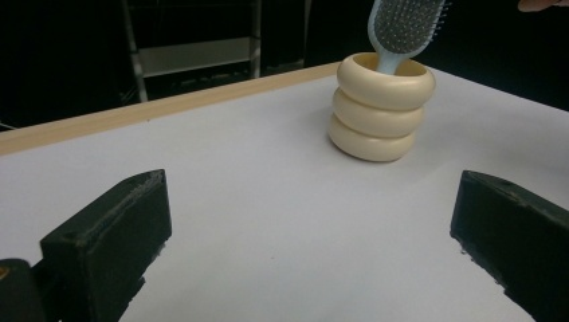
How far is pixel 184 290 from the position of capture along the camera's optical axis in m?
0.20

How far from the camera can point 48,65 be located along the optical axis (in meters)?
1.20

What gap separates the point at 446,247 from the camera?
9.65 inches

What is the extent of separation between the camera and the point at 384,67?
31.4 centimetres

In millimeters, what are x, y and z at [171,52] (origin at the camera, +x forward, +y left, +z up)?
(1598, 625, 596)

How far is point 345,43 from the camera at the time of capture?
1410 mm

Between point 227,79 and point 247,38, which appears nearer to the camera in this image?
point 247,38

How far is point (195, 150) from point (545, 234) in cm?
30.4

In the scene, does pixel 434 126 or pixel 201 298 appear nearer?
pixel 201 298

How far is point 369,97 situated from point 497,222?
0.23m

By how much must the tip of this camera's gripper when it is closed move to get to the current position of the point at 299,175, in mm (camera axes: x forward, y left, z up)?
(193, -7, -7)

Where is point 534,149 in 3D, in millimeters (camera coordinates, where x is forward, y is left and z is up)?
(395, -342, 16)

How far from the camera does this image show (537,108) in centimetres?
51.1

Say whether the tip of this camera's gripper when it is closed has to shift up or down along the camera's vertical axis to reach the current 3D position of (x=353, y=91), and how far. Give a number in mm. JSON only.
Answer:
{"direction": "up", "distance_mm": 78}

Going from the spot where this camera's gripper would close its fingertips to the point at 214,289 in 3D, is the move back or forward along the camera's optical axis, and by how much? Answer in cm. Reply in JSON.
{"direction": "forward", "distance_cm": 8.5}

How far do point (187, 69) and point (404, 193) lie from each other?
5.482 ft

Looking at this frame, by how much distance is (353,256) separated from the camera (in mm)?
229

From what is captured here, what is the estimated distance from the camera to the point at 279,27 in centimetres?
227.3

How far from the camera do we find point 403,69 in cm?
34.0

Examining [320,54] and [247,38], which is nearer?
[320,54]

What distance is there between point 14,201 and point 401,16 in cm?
38.7

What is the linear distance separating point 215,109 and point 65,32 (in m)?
1.14

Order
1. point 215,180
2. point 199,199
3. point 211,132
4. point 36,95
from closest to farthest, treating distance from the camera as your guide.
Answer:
1. point 199,199
2. point 215,180
3. point 211,132
4. point 36,95

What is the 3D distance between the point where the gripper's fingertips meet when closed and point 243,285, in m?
0.12

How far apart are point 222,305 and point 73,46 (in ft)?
4.54

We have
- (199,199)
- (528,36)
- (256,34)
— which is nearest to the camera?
(199,199)

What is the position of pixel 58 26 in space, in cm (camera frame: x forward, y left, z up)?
(111.3, 87.1, 52.0)
